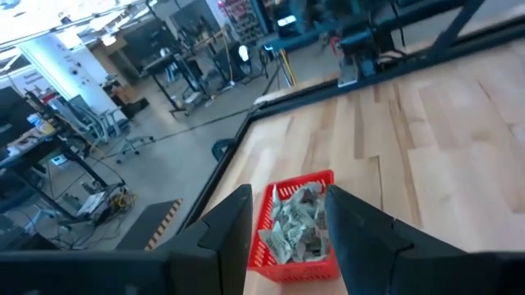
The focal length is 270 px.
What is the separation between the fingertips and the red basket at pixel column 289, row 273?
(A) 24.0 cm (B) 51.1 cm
(A) 24.0 cm
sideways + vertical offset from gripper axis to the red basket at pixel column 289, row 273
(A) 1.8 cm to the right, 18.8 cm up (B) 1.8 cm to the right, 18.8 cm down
(B) 1.8 cm to the right, 18.8 cm down
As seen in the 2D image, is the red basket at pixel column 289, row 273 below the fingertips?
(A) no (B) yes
(B) yes
